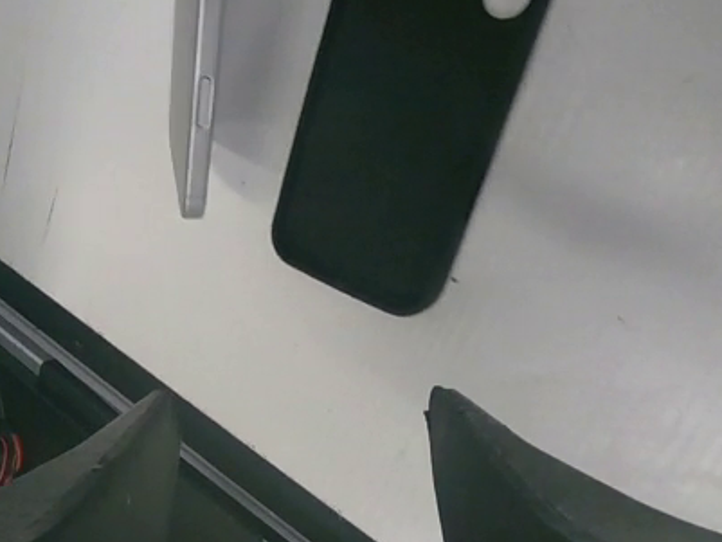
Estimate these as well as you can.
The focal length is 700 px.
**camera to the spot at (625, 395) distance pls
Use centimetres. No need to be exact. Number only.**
24

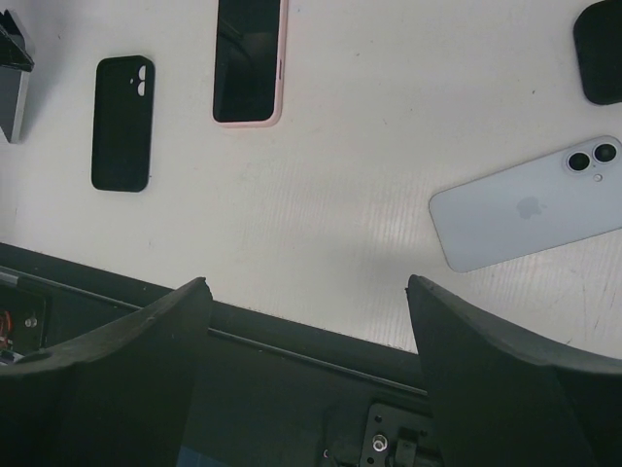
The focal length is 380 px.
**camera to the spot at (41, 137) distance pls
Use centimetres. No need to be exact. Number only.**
48

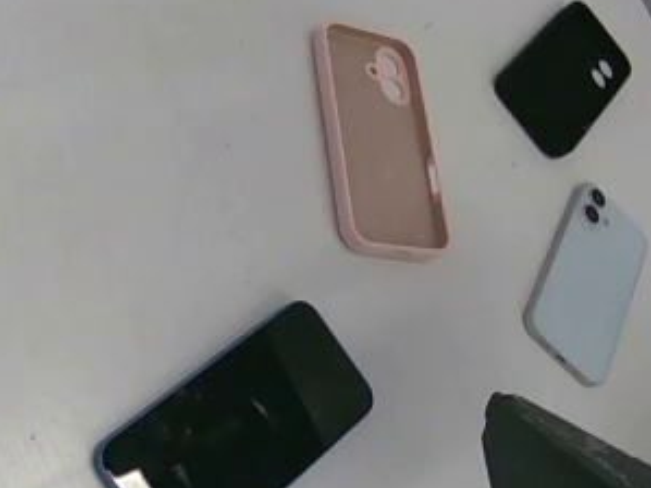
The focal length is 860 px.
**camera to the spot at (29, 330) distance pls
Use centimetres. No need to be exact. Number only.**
36

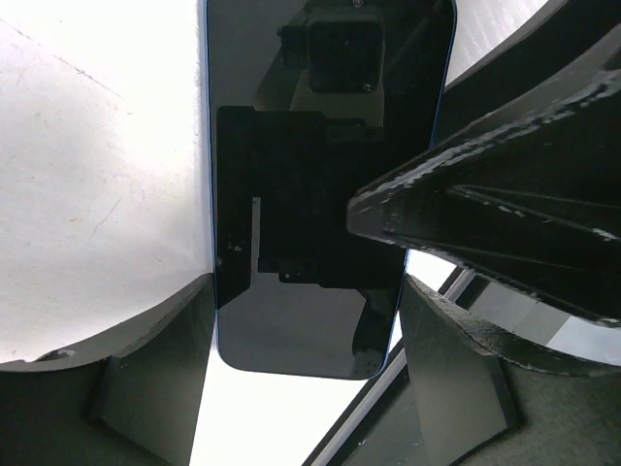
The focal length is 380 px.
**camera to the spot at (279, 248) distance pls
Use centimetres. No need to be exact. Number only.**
14

